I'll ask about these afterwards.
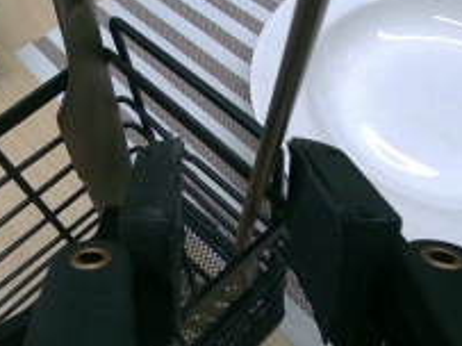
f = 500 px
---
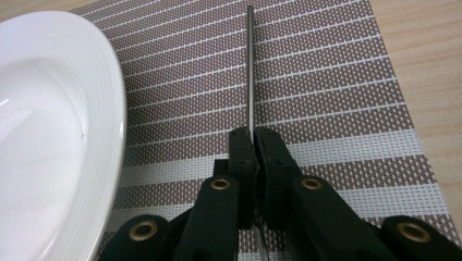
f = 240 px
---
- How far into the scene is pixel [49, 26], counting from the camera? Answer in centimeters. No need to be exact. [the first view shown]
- 35 centimeters
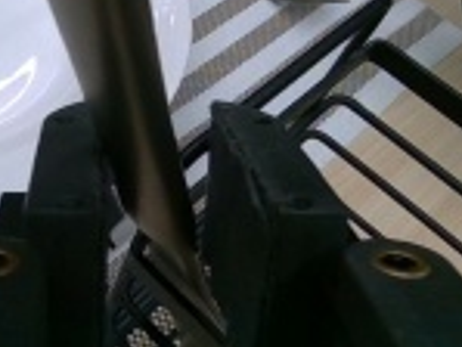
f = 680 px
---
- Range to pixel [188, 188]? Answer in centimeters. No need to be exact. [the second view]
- 12 centimeters
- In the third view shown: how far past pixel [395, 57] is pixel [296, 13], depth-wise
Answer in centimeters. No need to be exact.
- 19 centimeters
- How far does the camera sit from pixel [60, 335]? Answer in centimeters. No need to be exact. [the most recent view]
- 8 centimeters
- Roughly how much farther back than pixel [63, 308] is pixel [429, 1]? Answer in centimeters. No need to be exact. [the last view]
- 30 centimeters
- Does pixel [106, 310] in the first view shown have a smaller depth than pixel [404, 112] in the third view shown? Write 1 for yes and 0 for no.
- 1
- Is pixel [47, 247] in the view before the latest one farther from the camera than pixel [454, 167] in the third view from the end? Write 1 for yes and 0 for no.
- 0
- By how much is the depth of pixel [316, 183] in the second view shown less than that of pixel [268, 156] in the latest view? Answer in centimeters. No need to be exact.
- 2 centimeters
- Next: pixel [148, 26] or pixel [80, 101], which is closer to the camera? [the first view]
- pixel [80, 101]
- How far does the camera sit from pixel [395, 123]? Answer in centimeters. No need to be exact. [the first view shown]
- 28 centimeters
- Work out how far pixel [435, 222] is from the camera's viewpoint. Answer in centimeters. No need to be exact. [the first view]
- 23 centimeters
